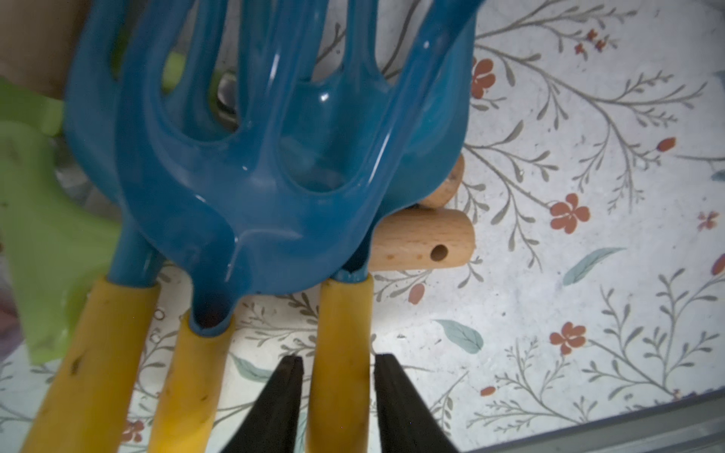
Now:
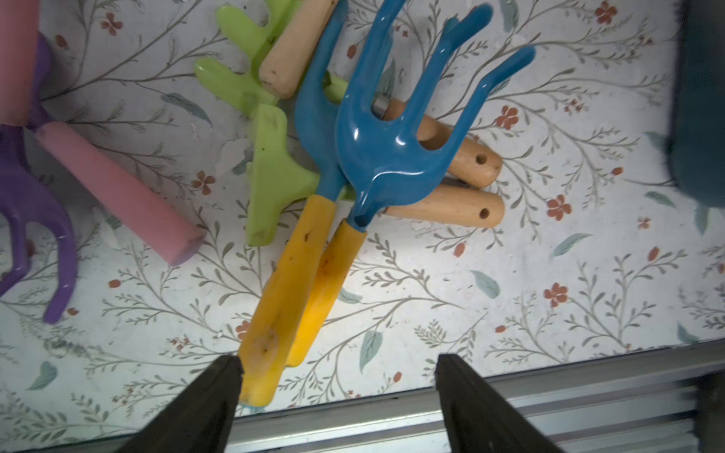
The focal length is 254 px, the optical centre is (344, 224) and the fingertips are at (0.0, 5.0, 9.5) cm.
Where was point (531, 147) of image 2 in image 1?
[521, 123]
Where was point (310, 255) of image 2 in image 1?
[79, 399]
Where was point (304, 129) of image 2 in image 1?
[86, 152]
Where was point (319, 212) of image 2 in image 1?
[104, 316]
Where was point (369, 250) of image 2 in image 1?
[280, 310]
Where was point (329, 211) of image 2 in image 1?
[133, 309]
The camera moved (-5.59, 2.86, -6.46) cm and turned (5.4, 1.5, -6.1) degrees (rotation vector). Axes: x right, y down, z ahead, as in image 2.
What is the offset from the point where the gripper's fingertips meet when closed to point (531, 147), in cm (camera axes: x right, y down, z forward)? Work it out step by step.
Same point in image 1: (521, 123)
Lens distortion: small
With the camera's turn undone = (521, 123) rotated by (-5.4, -1.5, 6.1) degrees = (514, 169)
Disparity in y = 169 − 147 = 22 px
Pixels from centre = 169 − 224 = -55 px
Depth = (focal length × move down − pixels from centre × move ahead) / disparity = (254 × 2.86 − (-55) × (-6.46)) / 22 = (726.44 − 355.3) / 22 = 371.14 / 22 = 16.9 cm
Right of the camera ≈ 12.6 cm
Down from the camera ≈ -4.8 cm
From the fingertips = (right, down, depth) − fingertips = (12.6, -4.8, 16.9) − (0.0, 5.0, 9.5) = (12.6, -9.8, 7.4) cm
Would closing now pinch that exact spot? no
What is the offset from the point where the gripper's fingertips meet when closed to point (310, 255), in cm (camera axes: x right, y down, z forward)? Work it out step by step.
Same point in image 1: (79, 399)
Lens distortion: small
With the camera's turn undone = (79, 399) rotated by (-5.4, -1.5, 6.1) degrees = (25, 409)
Disparity in x = 25 − 310 = -285 px
Pixels from centre = 25 − 344 = -319 px
Depth = (focal length × move right − pixels from centre × move ahead) / disparity = (254 × (-5.59) − (-319) × (-6.46)) / (-285) = (-1419.86 − 2060.74) / (-285) = -3480.6 / (-285) = 12.2 cm
Right of the camera = (x − centre x) × depth / focal length = (310 − 344) × 12.2 / 254 = -1.6 cm
Down from the camera = (y − centre y) × depth / focal length = (255 − 224) × 12.2 / 254 = 1.5 cm
From the fingertips = (right, down, depth) − fingertips = (-1.6, 1.5, 12.2) − (0.0, 5.0, 9.5) = (-1.6, -3.5, 2.7) cm
Would closing now pinch that exact spot? no
